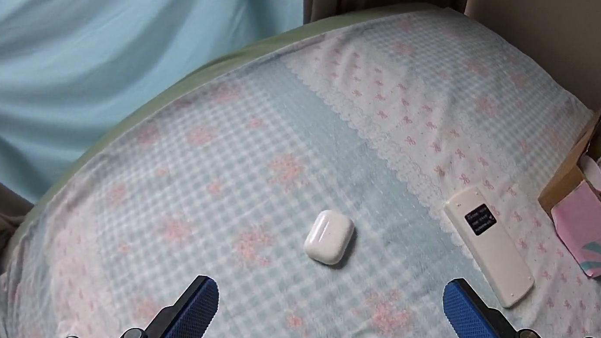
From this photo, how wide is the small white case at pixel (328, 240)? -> 42 millimetres
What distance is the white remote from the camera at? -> 282 millimetres
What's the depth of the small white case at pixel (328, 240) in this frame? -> 285 millimetres
